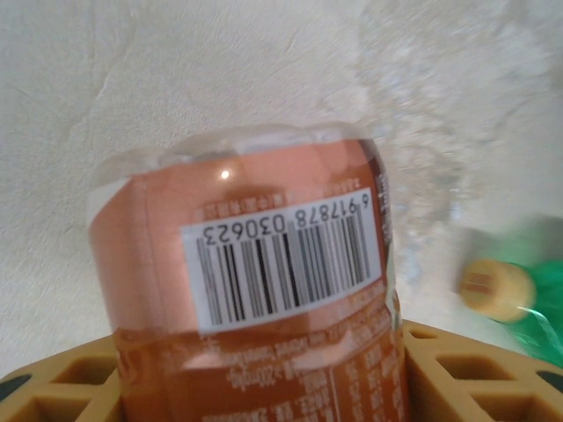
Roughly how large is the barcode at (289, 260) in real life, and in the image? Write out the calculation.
Physical size ≈ 3.4 cm
Edge pixels: (190, 282), (376, 242)
Apparent size = √((376 − 190)² + (282 − 242)²) = 190 px
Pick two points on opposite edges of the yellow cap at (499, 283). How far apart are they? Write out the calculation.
Physical size ≈ 2.9 cm
Edge pixels: (490, 317), (506, 262)
Apparent size = √((506 − 490)² + (317 − 262)²) = 57 px
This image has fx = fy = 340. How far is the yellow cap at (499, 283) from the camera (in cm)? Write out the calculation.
Distance from the camera = focal length × physical size ÷ apparent size = 340 × 2.9 ÷ 57 = 17.3 cm
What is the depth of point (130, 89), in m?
0.138
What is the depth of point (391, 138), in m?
0.178
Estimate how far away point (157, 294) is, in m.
0.054
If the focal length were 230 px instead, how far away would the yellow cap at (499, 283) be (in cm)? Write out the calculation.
Distance from the camera = focal length × physical size ÷ apparent size = 230 × 2.9 ÷ 57 = 11.7 cm
